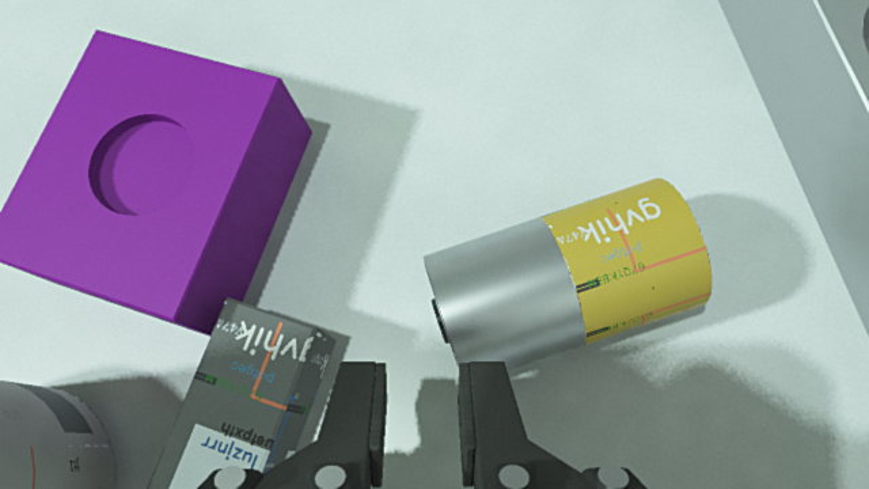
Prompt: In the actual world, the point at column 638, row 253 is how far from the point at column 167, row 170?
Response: around 12 cm

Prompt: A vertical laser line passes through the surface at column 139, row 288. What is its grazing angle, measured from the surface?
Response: around 90 deg

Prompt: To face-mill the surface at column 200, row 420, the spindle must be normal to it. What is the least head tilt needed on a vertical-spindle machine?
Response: around 0 deg

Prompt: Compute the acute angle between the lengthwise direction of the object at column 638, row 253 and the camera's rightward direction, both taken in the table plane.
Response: around 18 deg

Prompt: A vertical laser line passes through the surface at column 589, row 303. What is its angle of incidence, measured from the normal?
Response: around 36 deg

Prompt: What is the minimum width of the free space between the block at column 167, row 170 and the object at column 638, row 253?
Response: around 5 cm

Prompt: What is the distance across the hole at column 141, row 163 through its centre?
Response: around 3 cm

